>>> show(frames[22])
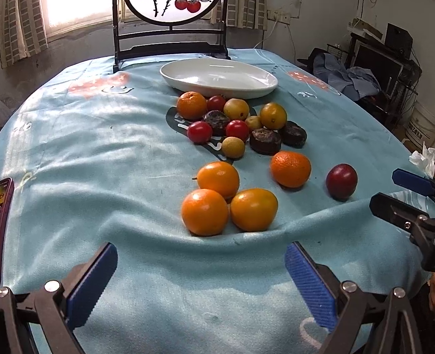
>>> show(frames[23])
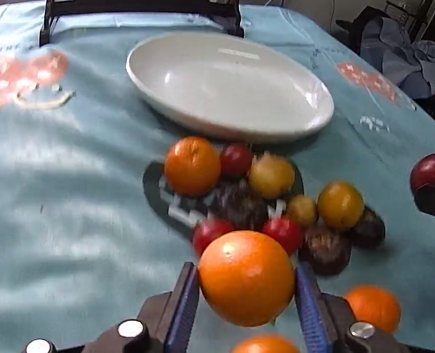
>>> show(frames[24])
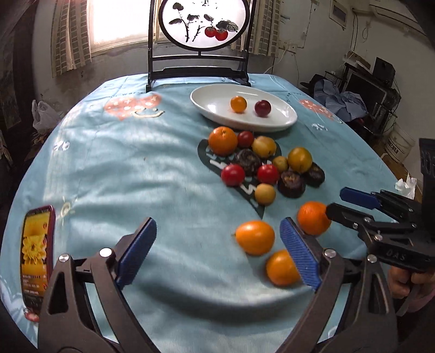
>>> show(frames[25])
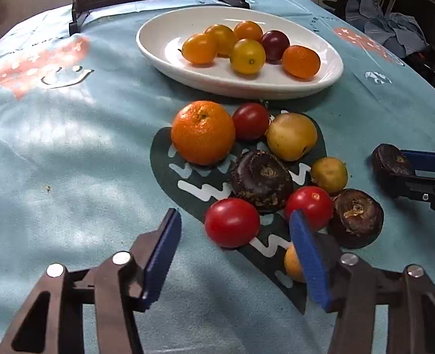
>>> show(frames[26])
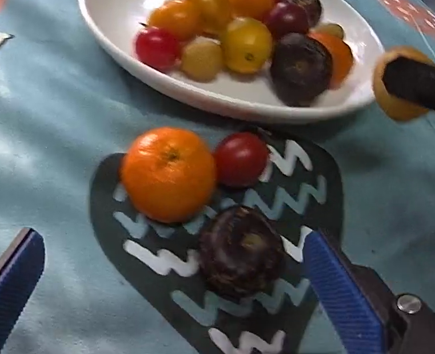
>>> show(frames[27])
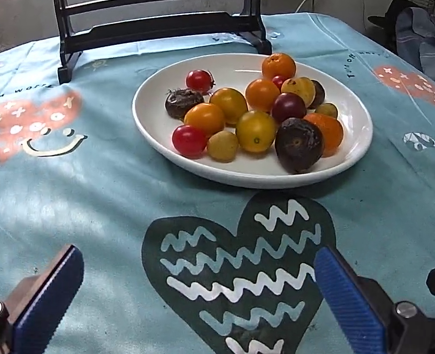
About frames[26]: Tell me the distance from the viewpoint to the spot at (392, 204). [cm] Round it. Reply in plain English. The photo places the spot at (392, 204) at a depth of 21 cm.
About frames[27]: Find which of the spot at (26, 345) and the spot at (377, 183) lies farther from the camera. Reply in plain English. Between the spot at (377, 183) and the spot at (26, 345), the one that lies farther from the camera is the spot at (377, 183).
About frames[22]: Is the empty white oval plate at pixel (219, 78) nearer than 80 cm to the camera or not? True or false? True.
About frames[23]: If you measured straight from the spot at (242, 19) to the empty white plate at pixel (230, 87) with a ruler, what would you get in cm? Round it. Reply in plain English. In the real scene, the spot at (242, 19) and the empty white plate at pixel (230, 87) are separated by 37 cm, point to point.
